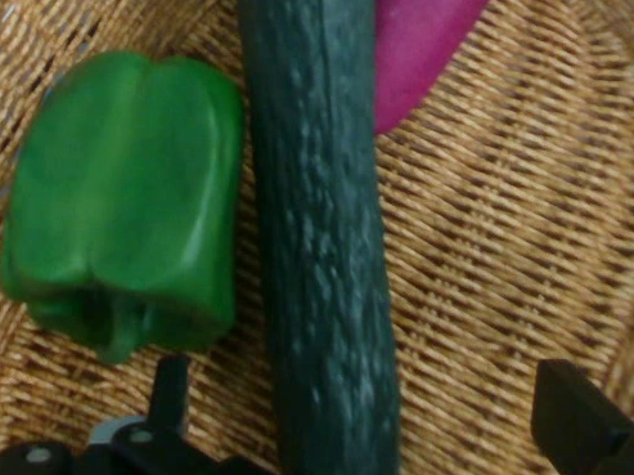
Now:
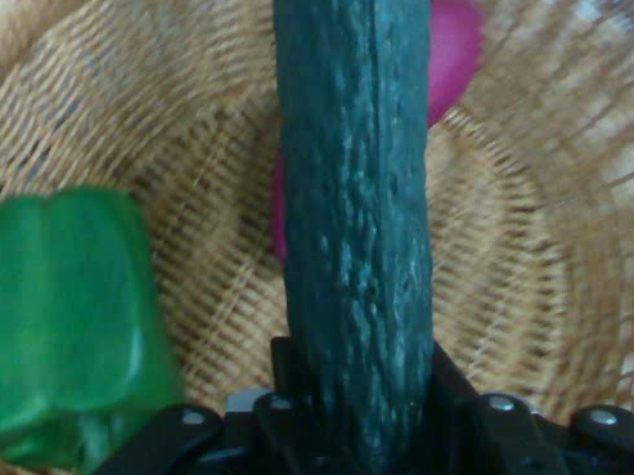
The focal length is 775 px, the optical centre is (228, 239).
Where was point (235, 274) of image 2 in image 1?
hidden
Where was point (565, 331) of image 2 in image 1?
out of view
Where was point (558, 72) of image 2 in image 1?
out of view
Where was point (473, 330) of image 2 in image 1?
[564, 191]
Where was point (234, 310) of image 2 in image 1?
hidden
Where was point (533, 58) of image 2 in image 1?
out of view
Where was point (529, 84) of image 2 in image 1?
out of view
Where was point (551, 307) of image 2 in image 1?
out of view
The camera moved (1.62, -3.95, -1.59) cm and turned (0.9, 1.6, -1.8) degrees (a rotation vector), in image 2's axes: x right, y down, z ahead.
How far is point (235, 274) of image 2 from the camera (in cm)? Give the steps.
Same point in image 1: hidden, so can't triangulate
Estimated depth ≈ 28.4 cm
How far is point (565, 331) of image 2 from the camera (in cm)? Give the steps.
Same point in image 1: out of view, so can't triangulate
Estimated depth ≈ 26.9 cm
